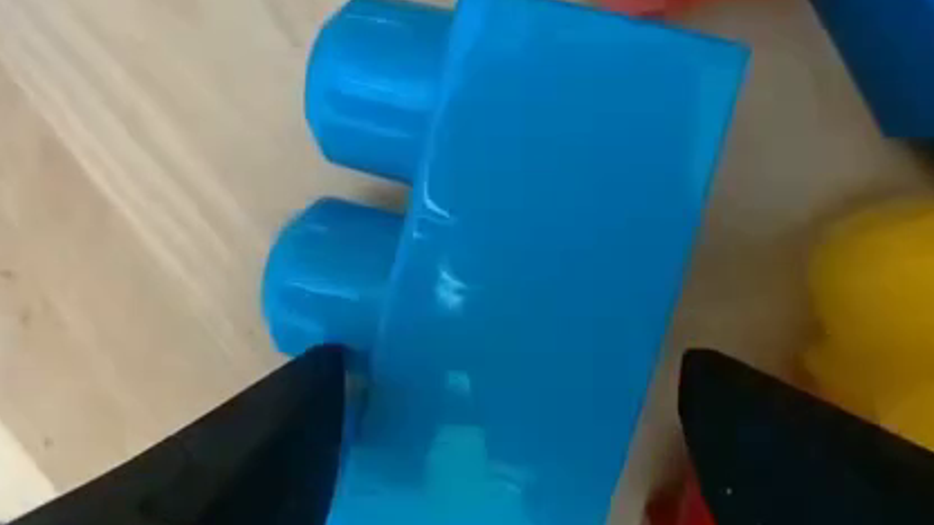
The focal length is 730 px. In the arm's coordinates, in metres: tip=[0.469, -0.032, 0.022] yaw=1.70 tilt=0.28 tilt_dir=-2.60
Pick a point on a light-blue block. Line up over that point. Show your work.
Light-blue block: at (517, 277)
Spot straight below the gripper: (522, 387)
Offset right in the picture ≈ -0.001 m
Offset up in the picture ≈ 0.017 m
Picture right, in the arm's axes = (cos(yaw), sin(yaw)) = (cos(1.70), sin(1.70)) = (-0.129, 0.992)
Picture up, in the arm's axes = (-sin(yaw), cos(yaw)) = (-0.992, -0.129)
Move = offset right × picture right + offset up × picture up = -0.001 × (-0.129, 0.992) + 0.017 × (-0.992, -0.129) = (-0.017, -0.003) m
Goal = tip + move = (0.469, -0.032) + (-0.017, -0.003) = (0.452, -0.035) m
Length of the move = √((-0.017)² + (-0.003)²) = 0.017 m
Lined up already (within 0.02 m)? 0.017 < 0.02, so yes
